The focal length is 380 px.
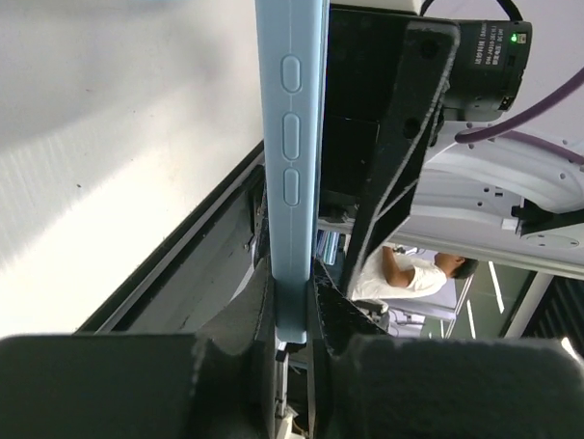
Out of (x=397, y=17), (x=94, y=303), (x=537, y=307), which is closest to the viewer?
(x=397, y=17)

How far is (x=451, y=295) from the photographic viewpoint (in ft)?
11.035

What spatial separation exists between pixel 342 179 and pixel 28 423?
0.202 metres

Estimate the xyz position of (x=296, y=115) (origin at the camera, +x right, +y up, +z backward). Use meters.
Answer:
(0.001, 0.023, -0.083)

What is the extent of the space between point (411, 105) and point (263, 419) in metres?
0.142

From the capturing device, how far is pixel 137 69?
24.9 centimetres

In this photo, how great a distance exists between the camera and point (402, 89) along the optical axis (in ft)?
0.536

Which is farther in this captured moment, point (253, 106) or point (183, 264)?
point (253, 106)

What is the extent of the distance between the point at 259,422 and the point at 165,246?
278mm

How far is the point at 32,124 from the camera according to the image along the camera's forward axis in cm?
18.4

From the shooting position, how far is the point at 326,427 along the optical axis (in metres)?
0.064

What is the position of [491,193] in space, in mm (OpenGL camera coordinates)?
(227, 29, -429)

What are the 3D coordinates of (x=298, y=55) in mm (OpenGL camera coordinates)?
(1, 33, -76)

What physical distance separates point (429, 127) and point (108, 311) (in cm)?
24.0

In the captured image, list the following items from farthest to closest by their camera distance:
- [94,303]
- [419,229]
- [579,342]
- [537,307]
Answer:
[537,307] → [579,342] → [419,229] → [94,303]

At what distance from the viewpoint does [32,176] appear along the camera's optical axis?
0.619 feet

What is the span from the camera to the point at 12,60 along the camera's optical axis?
0.169m

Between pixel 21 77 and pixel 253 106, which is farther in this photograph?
pixel 253 106

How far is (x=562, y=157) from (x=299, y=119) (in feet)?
1.147

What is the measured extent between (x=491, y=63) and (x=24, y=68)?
9.84 inches

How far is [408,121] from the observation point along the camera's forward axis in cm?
16.8

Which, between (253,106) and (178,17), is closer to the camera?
(178,17)

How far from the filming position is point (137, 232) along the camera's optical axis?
0.281 metres
